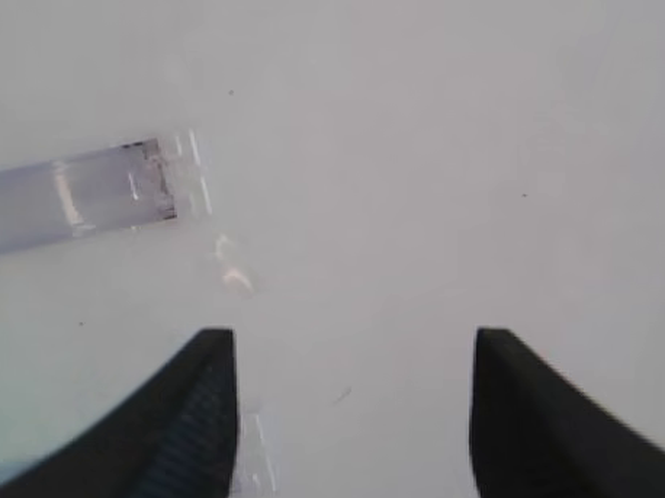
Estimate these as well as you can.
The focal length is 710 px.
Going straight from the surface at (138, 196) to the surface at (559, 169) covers 17.8cm.
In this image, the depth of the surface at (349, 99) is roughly 29.3cm.
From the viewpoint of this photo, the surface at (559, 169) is 29.5cm away.
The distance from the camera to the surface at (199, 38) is 29.1cm.
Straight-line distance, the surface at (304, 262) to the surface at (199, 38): 10.2cm.
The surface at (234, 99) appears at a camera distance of 29.5cm.
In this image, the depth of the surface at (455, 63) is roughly 28.9cm.
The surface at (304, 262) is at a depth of 30.5cm.
